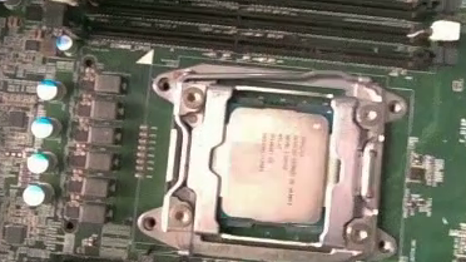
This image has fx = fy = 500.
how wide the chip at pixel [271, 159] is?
around 4cm

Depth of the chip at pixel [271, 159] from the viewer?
around 20cm

